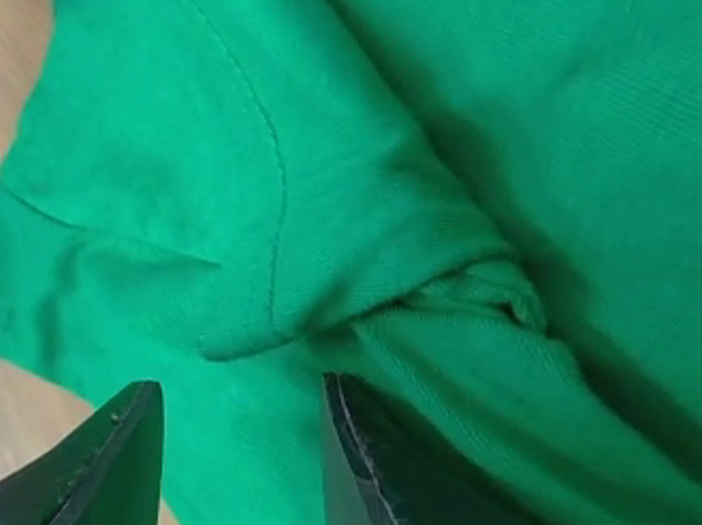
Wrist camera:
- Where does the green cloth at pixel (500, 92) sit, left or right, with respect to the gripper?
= right
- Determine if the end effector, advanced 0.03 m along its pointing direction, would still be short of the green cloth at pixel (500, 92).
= No
